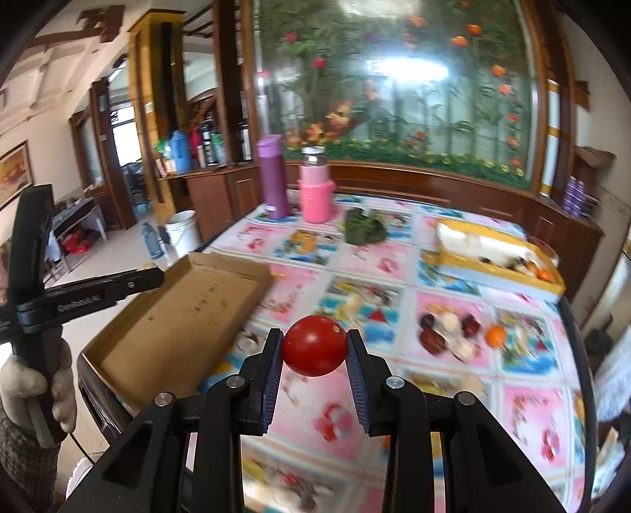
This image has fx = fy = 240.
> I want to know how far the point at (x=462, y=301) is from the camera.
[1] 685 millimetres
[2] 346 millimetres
2
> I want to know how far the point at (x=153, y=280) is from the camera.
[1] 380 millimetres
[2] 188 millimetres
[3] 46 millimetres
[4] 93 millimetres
2
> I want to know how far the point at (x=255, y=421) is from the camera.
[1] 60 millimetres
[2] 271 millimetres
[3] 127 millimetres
1
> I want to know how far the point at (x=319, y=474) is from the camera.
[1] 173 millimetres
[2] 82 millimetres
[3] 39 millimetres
1
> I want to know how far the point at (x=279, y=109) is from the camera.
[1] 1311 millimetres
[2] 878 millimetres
1
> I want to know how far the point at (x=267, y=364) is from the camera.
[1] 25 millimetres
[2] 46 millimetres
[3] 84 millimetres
3
